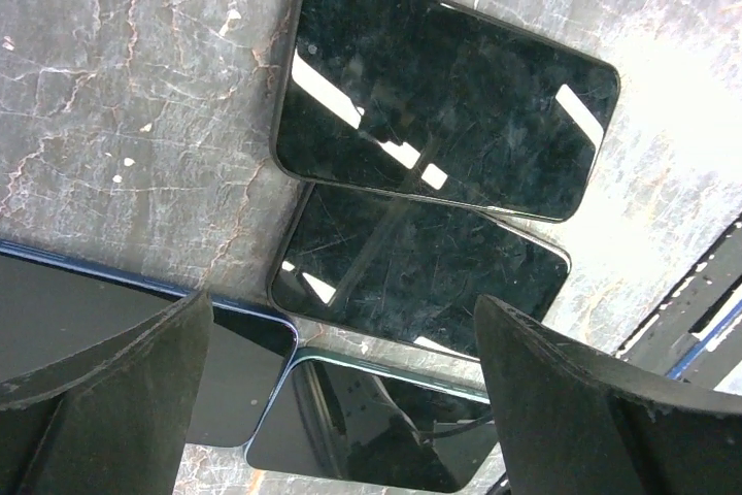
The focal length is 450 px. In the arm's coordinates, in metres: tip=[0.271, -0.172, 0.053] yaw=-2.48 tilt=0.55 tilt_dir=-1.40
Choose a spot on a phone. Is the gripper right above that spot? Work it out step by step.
Phone: pixel (13, 304)
Where the gripper would land: (319, 259)
Gap right in the picture ~ -0.111 m
Gap up in the picture ~ -0.002 m
Picture right, in the arm's axes = (cos(yaw), sin(yaw)) = (cos(-2.48), sin(-2.48)) = (-0.789, -0.614)
Picture up, in the arm's axes = (-sin(yaw), cos(yaw)) = (0.614, -0.789)
Move = gap right * picture right + gap up * picture up = -0.111 * (-0.789, -0.614) + (-0.002) * (0.614, -0.789) = (0.086, 0.070) m
Goal = tip + move = (0.271, -0.172) + (0.086, 0.070) = (0.357, -0.102) m
Distance to move = sqrt(0.086**2 + 0.070**2) = 0.111 m
Lined up (within 0.02 m)? 0.111 >= 0.02, so no
